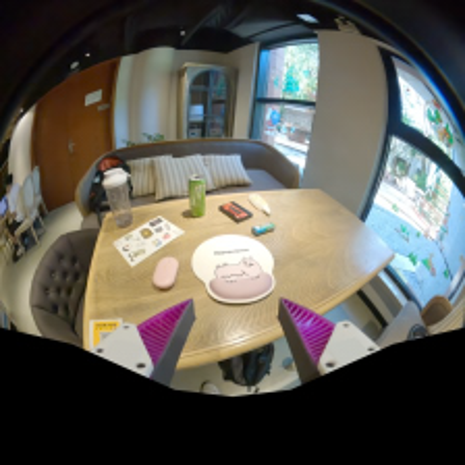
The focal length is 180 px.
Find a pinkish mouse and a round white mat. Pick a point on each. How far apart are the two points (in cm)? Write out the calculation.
Pinkish mouse: pixel (167, 272), depth ≈ 43.1 cm
Round white mat: pixel (229, 256), depth ≈ 52.0 cm
Difference across the image ≈ 16.0 cm
Depth difference = 52.0 - 43.1 = 8.9 cm
Distance = √(difference across the image² + depth difference²) = √(16.0² + 8.9²) = 18.3 cm
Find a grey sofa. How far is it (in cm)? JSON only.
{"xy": [264, 158], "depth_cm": 173.6}
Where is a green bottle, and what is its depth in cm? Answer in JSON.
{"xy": [198, 196], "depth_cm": 62.3}
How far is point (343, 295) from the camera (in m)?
0.42
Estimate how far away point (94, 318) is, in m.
0.30
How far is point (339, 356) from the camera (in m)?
0.06
